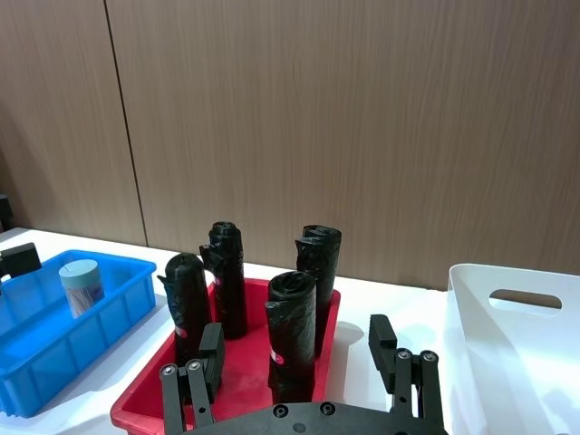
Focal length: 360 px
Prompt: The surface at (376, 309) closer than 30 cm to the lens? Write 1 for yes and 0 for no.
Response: 0

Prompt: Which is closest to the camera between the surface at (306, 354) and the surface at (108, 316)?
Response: The surface at (306, 354).

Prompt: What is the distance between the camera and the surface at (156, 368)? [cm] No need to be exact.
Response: 35 cm.

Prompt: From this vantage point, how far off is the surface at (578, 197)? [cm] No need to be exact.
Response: 49 cm.

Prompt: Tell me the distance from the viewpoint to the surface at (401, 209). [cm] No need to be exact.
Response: 57 cm.

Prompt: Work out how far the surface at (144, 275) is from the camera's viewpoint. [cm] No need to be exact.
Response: 52 cm.

